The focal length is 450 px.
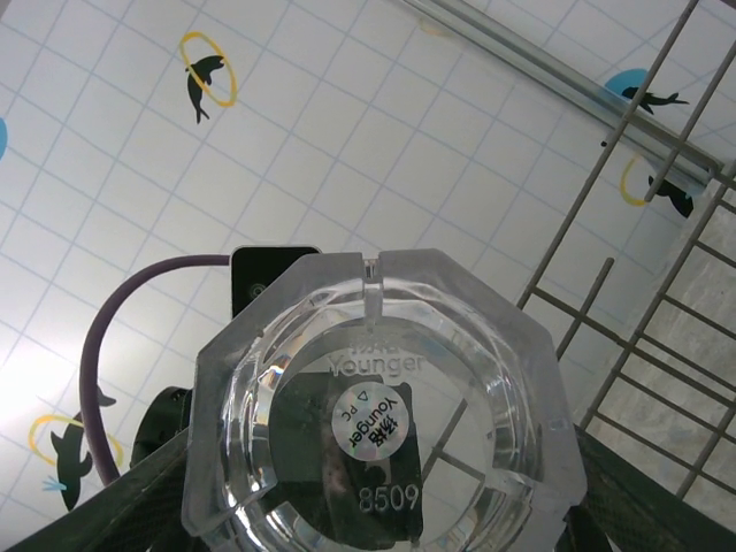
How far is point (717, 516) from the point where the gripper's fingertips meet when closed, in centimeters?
39.5

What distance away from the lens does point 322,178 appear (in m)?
0.634

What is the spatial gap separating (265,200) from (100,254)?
24.6cm

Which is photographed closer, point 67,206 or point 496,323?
point 496,323

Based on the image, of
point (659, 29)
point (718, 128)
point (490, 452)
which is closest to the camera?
point (490, 452)

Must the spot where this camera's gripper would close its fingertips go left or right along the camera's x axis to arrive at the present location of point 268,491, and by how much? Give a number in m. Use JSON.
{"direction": "left", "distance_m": 0.021}

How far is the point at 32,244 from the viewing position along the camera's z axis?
2.065 ft

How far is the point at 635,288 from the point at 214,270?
1.982ft

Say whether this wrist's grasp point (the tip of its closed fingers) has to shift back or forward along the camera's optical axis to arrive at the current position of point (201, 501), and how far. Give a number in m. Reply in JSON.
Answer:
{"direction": "back", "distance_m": 0.020}

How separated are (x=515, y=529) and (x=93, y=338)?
0.218m

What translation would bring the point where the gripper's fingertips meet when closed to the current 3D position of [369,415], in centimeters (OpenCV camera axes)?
(-0.3, -0.8, -0.8)

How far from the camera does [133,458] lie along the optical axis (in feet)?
0.843

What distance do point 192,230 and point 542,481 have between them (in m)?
0.635

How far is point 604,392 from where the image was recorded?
0.285 m

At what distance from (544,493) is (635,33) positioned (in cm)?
58.3

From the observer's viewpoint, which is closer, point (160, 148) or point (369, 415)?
point (369, 415)

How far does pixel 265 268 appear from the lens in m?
0.209

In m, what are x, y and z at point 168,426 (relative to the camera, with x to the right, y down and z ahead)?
(-0.117, 0.086, 0.257)

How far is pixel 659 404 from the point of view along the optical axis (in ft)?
1.504

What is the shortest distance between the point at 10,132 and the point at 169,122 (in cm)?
22.2

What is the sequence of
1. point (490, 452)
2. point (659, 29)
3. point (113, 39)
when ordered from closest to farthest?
point (490, 452) < point (659, 29) < point (113, 39)

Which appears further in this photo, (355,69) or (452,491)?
(355,69)

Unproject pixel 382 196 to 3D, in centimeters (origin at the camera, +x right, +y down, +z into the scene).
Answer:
(1.4, -11.4, 63.7)

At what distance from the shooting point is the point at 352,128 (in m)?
0.631

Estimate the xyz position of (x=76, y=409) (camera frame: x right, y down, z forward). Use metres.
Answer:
(-0.427, 0.192, 0.642)

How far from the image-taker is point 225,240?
24.98 inches

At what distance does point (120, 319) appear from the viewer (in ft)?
2.087
